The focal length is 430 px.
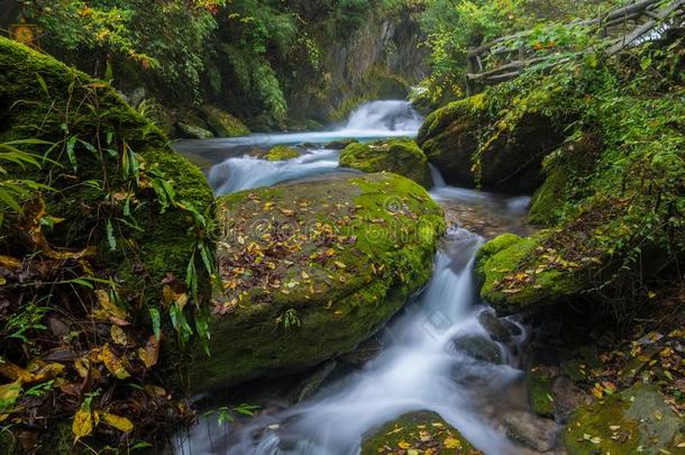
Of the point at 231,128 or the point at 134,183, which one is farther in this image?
the point at 231,128

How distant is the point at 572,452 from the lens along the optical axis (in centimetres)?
352

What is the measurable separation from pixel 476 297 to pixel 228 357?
3320 millimetres

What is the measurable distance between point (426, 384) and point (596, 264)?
220cm

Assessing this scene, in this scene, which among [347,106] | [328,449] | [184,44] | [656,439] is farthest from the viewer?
[347,106]

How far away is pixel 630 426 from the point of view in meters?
3.31

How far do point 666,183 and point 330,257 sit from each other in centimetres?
316

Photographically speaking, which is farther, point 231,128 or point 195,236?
point 231,128

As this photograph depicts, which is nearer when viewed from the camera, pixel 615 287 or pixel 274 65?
pixel 615 287

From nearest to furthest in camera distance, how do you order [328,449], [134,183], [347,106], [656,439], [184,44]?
[134,183]
[656,439]
[328,449]
[184,44]
[347,106]

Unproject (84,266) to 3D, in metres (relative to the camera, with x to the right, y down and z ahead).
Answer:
(-1.04, 0.16, 1.73)

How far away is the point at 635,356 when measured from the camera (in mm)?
4070

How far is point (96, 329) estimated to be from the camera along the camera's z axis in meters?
1.61

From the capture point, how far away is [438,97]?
1641 cm

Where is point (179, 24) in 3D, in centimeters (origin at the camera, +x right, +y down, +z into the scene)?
(-404, -503, 1062)

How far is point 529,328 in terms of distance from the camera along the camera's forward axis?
5.15m

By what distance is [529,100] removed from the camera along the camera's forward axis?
214 inches

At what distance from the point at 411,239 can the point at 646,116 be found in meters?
2.73

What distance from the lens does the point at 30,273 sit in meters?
1.60

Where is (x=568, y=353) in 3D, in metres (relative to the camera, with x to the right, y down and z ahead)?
(2.44, 1.36, 4.63)

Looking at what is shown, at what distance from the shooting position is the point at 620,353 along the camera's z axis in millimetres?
4250

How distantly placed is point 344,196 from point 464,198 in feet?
12.4

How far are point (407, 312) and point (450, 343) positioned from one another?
66cm
